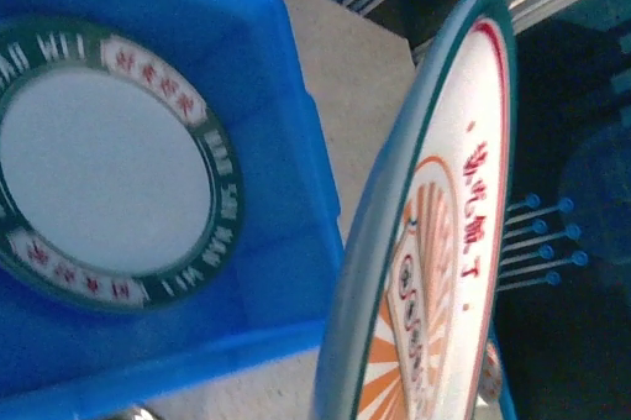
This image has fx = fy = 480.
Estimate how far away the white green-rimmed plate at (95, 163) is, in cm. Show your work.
Actual size ≈ 17.6 cm
Opposite edges: (48, 17), (139, 309)
Apparent size = √((139 - 48)² + (309 - 17)²) = 306 px
Distance from the camera = focal length · actual size / apparent size = 480 · 17.6 / 306 = 27.6 cm
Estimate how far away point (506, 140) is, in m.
0.16
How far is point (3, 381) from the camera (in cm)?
24.0
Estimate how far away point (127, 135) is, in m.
0.31
